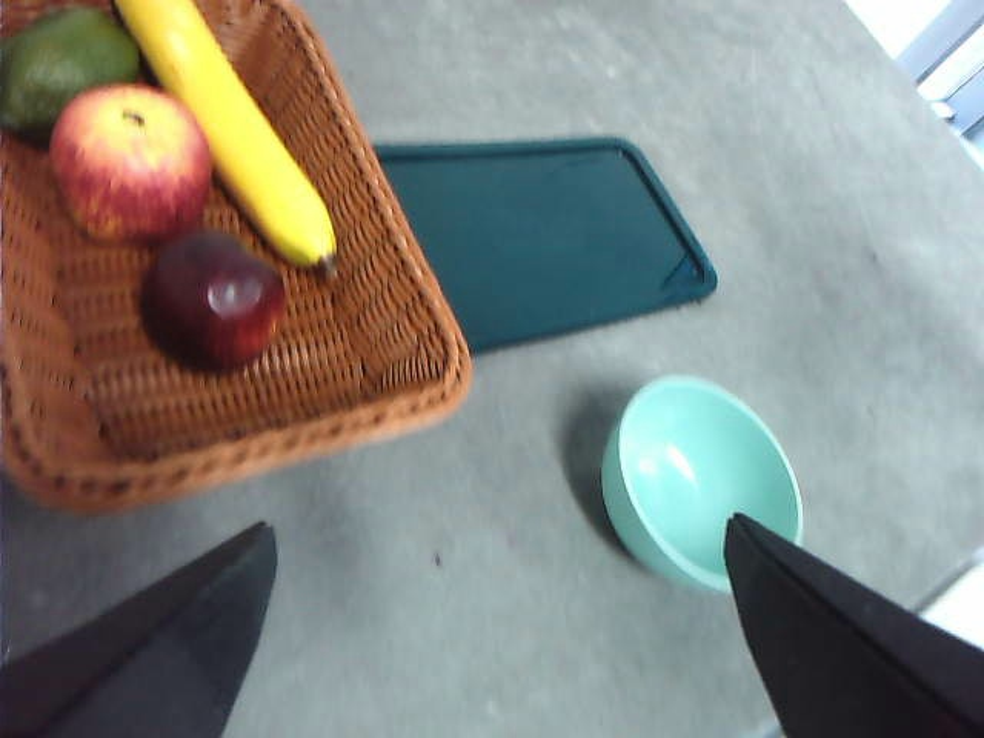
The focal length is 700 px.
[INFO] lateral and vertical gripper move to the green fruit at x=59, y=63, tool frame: Left 8.4in and up 3.6in
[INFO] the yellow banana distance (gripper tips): 12.7in
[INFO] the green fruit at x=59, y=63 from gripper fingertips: 13.6in
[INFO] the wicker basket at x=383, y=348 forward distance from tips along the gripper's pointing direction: 9.9in
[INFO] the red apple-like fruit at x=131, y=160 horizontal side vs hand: Left
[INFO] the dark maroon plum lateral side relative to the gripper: Left
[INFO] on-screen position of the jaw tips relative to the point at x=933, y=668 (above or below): Above
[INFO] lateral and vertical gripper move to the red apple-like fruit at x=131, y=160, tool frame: Left 6.5in and up 1.9in
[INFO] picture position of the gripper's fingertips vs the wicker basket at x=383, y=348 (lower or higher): Lower
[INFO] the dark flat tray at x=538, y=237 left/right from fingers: Right 1.0in
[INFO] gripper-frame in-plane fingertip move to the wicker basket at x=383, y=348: Left 2.6in and down 1.9in
